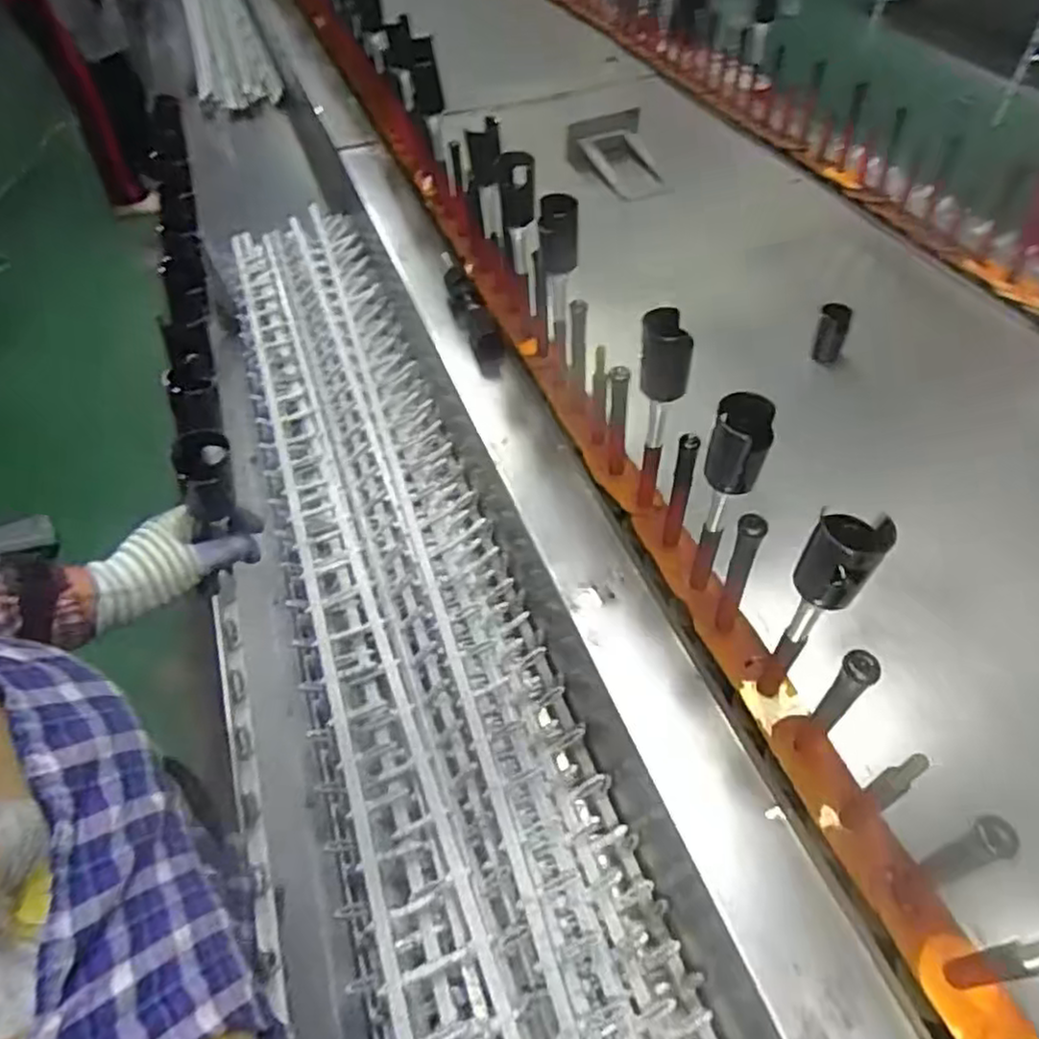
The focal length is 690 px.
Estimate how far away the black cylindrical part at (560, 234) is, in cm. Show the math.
Endpoints: (558, 193), (558, 276)
Real size ≈ 8.3 cm
Size in pixels = 276 - 193 = 83 px
Distance = focal length × real size / size in pixels = 690 × 8.3 / 83 = 69.0 cm
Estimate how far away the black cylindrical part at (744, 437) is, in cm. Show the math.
Endpoints: (752, 392), (727, 496)
Real size ≈ 7.7 cm
Size in pixels = √((752 - 727)² + (496 - 392)²) = 107 px
Distance = focal length × real size / size in pixels = 690 × 7.7 / 107 = 49.7 cm
